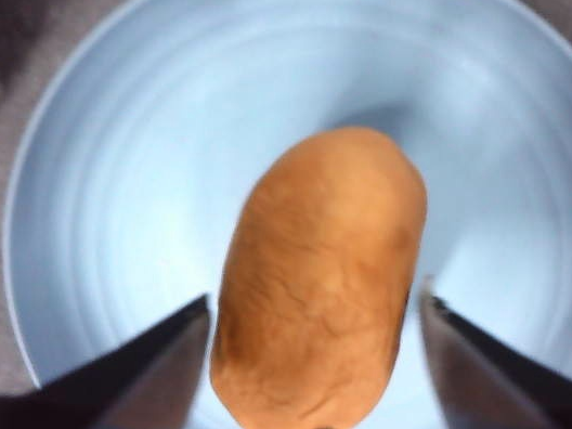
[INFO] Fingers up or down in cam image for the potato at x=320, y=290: up
